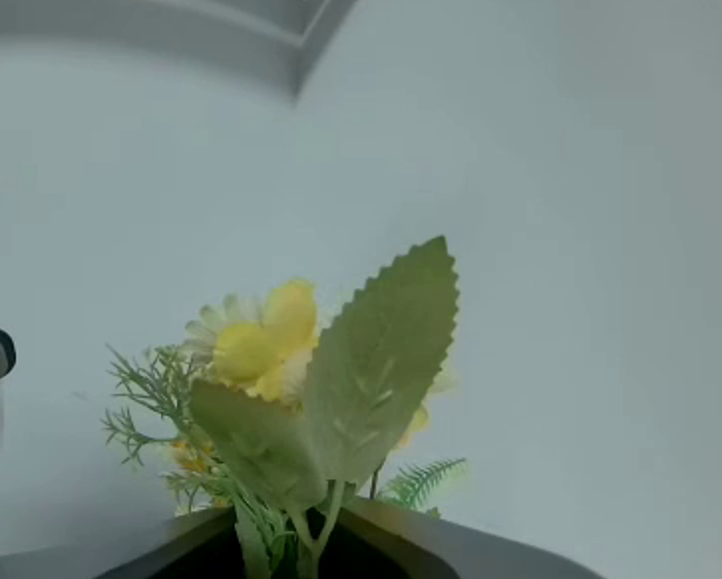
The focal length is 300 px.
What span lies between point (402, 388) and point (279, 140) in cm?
68.3

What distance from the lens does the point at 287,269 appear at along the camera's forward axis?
622mm

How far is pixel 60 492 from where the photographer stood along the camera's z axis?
11.60 inches

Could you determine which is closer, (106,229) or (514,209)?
(514,209)

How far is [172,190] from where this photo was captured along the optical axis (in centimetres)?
48.1

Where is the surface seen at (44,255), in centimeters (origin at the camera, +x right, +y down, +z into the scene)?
(-49.9, -8.6, 32.4)

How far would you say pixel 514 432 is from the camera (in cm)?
28.6

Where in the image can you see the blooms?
(269, 341)

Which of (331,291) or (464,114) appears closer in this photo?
(464,114)

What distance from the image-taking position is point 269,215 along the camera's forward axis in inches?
24.65

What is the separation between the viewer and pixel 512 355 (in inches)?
11.94

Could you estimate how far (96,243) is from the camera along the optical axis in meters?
0.387

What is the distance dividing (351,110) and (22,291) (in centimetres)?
63.8

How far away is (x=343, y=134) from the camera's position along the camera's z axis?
526 millimetres

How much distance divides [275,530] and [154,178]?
1.926 feet

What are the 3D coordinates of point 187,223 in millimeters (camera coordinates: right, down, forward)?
(-313, -135, 503)

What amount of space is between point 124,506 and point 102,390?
0.270 metres
